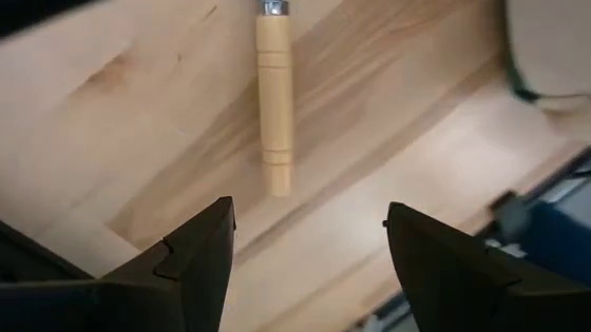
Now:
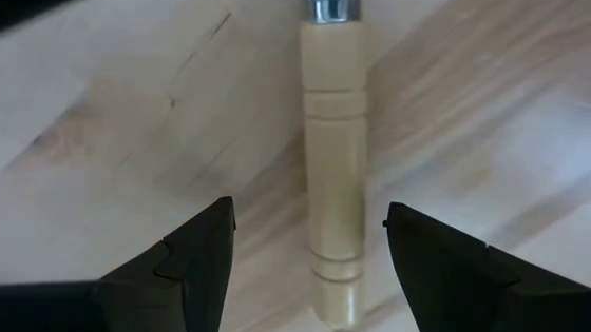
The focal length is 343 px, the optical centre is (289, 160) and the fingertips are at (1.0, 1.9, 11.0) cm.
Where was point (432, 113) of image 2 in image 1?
[330, 73]
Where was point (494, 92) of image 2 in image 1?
[364, 61]
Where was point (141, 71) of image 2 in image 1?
[162, 36]
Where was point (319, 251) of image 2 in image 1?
[266, 151]
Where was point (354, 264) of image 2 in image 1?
[289, 154]
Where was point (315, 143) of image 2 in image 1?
[264, 83]
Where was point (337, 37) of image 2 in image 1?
[276, 23]
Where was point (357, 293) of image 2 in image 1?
[291, 172]
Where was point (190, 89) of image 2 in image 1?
[190, 49]
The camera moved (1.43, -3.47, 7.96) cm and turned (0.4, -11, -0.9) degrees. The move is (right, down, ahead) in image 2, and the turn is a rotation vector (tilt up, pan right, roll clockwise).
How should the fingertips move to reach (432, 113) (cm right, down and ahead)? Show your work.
Same point in image 1: (330, 73)
Lens distortion: small
Corrected for the turn = (330, 73) rotated by (-0.4, 11, 0.9) degrees = (401, 73)
Disparity in y = 73 − 113 = -40 px
Pixels from centre = 73 − 160 = -87 px
Depth = (focal length × move down − pixels from centre × move ahead) / disparity = (343 × (-3.47) − (-87) × 7.96) / (-40) = (-1190.21 − (-692.52)) / (-40) = -497.69 / (-40) = 12.4 cm
Right of the camera = (x − centre x) × depth / focal length = (432 − 289) × 12.4 / 343 = 5.2 cm
Down from the camera = (y − centre y) × depth / focal length = (113 − 160) × 12.4 / 343 = -1.7 cm
From the fingertips = (right, down, depth) − fingertips = (5.2, -1.7, 12.4) − (1.0, 1.9, 11.0) = (4.2, -3.6, 1.4) cm
Between the fingers? no
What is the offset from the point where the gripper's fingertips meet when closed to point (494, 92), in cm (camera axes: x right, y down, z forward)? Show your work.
Same point in image 1: (364, 61)
Lens distortion: small
Corrected for the turn = (364, 61) rotated by (-0.4, 11, 0.9) degrees = (438, 59)
Disparity in x = 438 − 494 = -56 px
Pixels from centre = 438 − 289 = 149 px
Depth = (focal length × move right − pixels from centre × move ahead) / disparity = (343 × 1.43 − 149 × 7.96) / (-56) = (490.49 − 1186.04) / (-56) = -695.55 / (-56) = 12.4 cm
Right of the camera = (x − centre x) × depth / focal length = (494 − 289) × 12.4 / 343 = 7.4 cm
Down from the camera = (y − centre y) × depth / focal length = (92 − 160) × 12.4 / 343 = -2.5 cm
From the fingertips = (right, down, depth) − fingertips = (7.4, -2.5, 12.4) − (1.0, 1.9, 11.0) = (6.4, -4.4, 1.4) cm
Between the fingers? no
